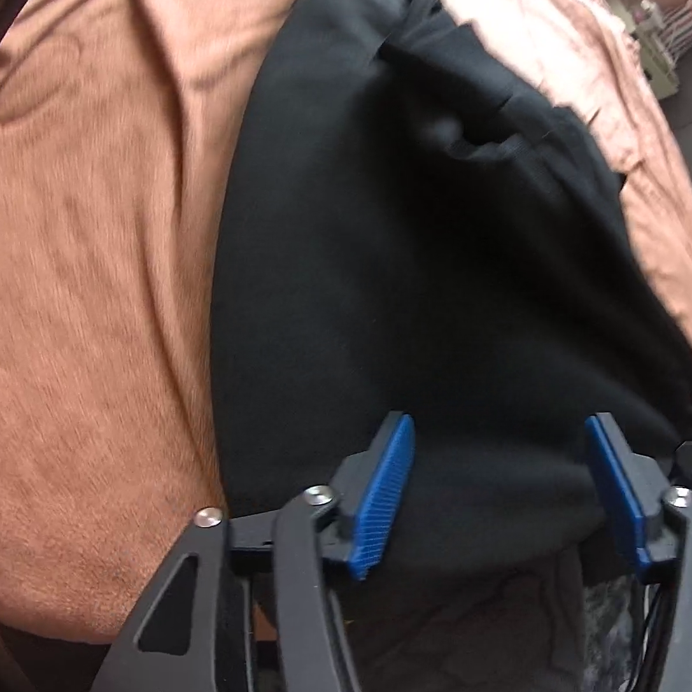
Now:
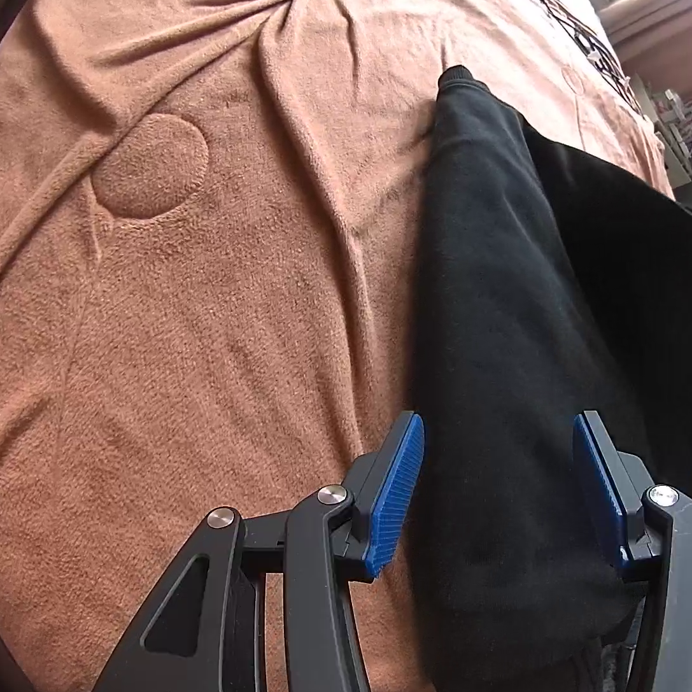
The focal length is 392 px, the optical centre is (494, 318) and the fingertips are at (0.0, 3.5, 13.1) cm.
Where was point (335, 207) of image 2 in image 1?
[172, 70]
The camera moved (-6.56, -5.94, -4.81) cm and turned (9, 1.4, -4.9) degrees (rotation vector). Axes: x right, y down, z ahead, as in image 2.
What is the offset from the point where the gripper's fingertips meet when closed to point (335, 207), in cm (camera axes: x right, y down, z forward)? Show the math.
In image 1: (172, 70)
Lens distortion: too large to triangulate
Estimated depth ≈ 17.1 cm
Right of the camera ≈ -7.6 cm
Down from the camera ≈ -5.3 cm
Offset = (right, down, depth) - fingertips = (-7.6, -5.3, 17.1) - (0.0, 3.5, 13.1) = (-7.6, -8.8, 4.0) cm
Between the fingers? no
